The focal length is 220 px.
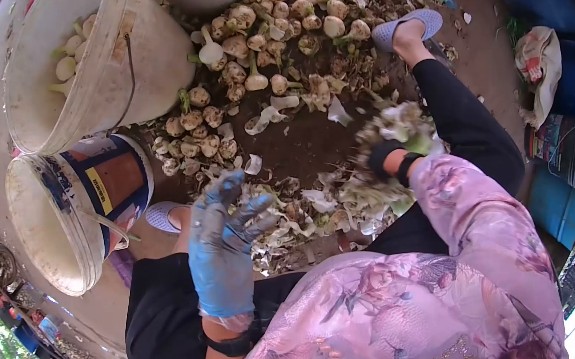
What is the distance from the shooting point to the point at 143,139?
1.688ft

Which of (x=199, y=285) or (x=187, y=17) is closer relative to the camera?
(x=199, y=285)

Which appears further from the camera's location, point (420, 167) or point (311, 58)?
point (311, 58)

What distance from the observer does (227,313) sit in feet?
0.599

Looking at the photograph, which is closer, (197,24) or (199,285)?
(199,285)

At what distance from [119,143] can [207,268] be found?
46.5 cm

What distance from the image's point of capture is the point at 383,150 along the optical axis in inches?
18.37

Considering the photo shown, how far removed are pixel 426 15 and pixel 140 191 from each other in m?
0.854

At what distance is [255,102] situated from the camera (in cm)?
50.0

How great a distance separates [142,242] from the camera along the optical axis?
623 mm

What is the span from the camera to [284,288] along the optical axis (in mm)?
372

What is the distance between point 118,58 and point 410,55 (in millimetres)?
533

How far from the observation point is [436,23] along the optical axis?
15.05 inches

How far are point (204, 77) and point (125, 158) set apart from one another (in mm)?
271

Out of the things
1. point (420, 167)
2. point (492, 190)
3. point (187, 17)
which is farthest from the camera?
point (187, 17)

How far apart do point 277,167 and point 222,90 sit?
238 mm

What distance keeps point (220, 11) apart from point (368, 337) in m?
0.634

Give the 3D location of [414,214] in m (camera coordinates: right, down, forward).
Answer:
(0.258, 0.070, 0.398)

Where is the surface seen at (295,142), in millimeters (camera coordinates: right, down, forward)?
(19, -93, 552)

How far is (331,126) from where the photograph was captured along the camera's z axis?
21.42 inches

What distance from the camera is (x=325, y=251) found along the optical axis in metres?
0.661

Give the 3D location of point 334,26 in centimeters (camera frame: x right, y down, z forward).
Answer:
(10.6, -34.6, 40.8)

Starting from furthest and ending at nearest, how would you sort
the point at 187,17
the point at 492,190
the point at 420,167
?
1. the point at 187,17
2. the point at 420,167
3. the point at 492,190
